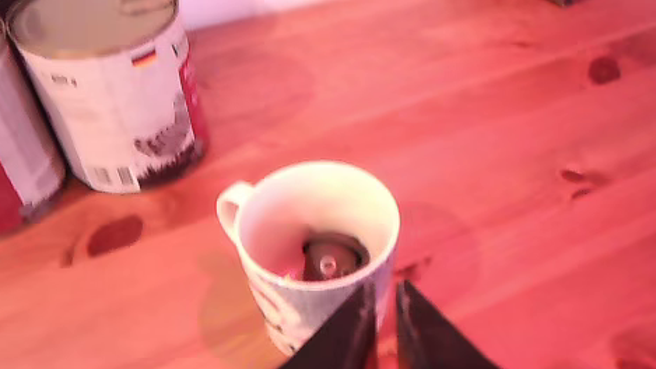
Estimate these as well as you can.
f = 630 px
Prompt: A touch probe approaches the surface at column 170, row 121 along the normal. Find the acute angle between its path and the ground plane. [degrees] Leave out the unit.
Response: 1

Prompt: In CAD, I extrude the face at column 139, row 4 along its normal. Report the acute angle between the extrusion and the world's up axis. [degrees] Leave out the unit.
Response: 4

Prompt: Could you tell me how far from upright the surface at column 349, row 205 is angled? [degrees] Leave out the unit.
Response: 13

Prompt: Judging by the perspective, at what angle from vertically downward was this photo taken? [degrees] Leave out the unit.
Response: 44

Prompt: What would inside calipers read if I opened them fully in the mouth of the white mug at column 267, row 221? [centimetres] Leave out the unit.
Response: 8

